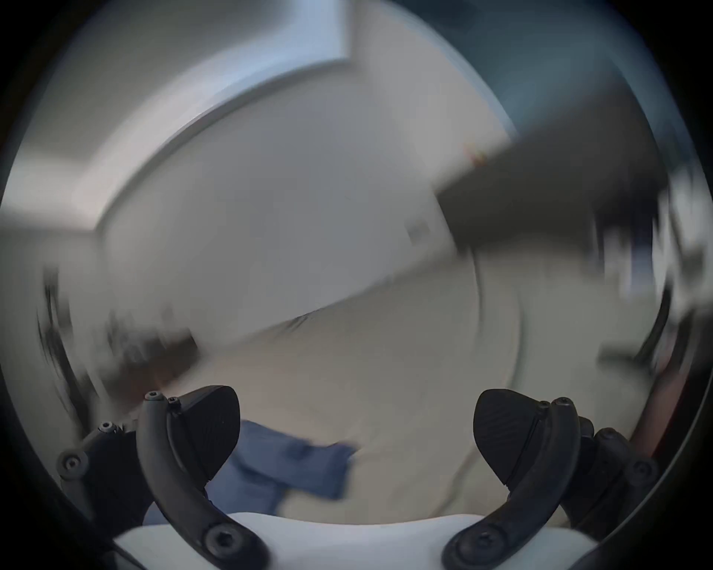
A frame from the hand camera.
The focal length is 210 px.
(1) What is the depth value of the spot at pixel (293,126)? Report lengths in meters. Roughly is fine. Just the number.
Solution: 1.27
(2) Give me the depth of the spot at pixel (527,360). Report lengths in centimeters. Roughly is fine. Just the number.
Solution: 33
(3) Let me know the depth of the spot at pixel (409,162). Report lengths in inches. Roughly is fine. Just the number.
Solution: 56
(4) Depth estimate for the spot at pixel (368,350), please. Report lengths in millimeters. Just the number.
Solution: 623
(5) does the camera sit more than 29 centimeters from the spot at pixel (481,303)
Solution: Yep
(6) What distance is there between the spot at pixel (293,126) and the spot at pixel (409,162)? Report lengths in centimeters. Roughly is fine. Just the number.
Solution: 94
